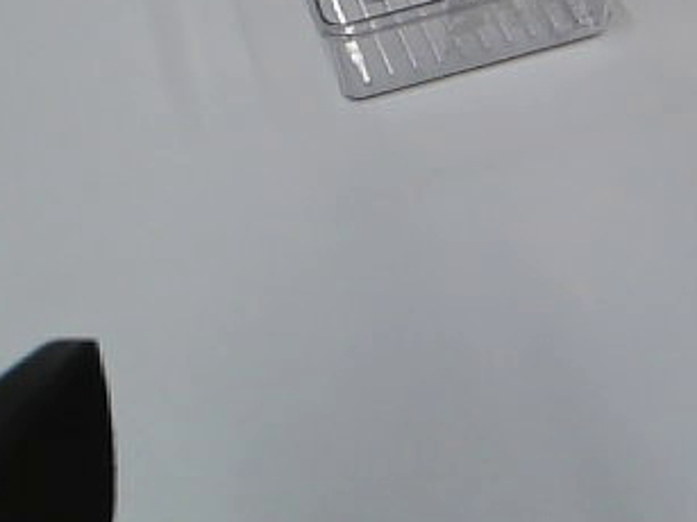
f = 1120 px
From the lens, the spot at pixel (527,459) is about 37.6 cm away.
As the crow flies, the spot at pixel (527,459) to the spot at pixel (39,273) is 19.2 cm.
The spot at pixel (187,221) lies at roughly 44.1 cm from the camera.
The spot at pixel (668,82) lies at a distance from the spot at pixel (130,137) of about 22.6 cm.
Of the spot at pixel (241,3) and the spot at pixel (39,273), the more distant from the viewpoint is the spot at pixel (241,3).
In camera coordinates, the spot at pixel (232,207) has a depth of 44.3 cm.
